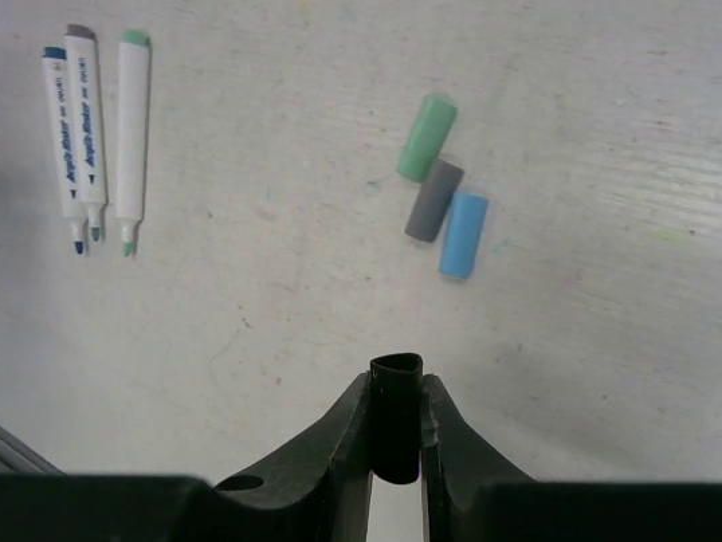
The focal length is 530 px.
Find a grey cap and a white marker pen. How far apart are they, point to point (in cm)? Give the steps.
Grey cap: at (440, 184), depth ~ 19.4 cm
White marker pen: at (133, 94), depth ~ 26.3 cm
Difference in the image plane ~ 16.6 cm
Depth difference = 26.3 - 19.4 = 6.9 cm
Distance = sqrt(difference in the image plane**2 + depth difference**2) = sqrt(16.6**2 + 6.9**2) = 18.0 cm
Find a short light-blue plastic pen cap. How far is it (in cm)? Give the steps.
Pixel: (467, 215)
Edges: (455, 277), (471, 194)
Size in the image = sqrt((471 - 455)**2 + (277 - 194)**2) = 85 px
True size ~ 3.1 cm
Depth = focal length * true size / size in the image = 530 * 3.1 / 85 = 19.3 cm
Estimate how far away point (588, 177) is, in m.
0.18
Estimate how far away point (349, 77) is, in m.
0.21
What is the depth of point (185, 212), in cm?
26.7
